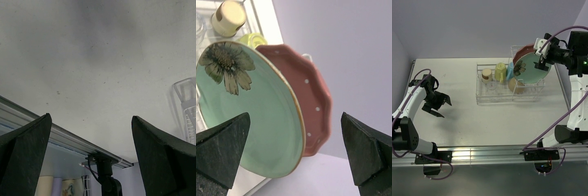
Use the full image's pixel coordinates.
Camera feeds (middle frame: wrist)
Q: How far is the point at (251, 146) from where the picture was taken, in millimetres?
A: Looks like 242 mm.
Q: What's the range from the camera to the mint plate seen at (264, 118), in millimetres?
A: It's roughly 212 mm from the lens.
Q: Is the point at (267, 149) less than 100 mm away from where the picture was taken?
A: No.
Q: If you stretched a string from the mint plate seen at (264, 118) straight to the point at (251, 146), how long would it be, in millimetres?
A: roughly 60 mm
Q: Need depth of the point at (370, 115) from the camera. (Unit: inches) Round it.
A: Somewhere near 20 in.
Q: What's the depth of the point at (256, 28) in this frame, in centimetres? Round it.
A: It's 61 cm away.
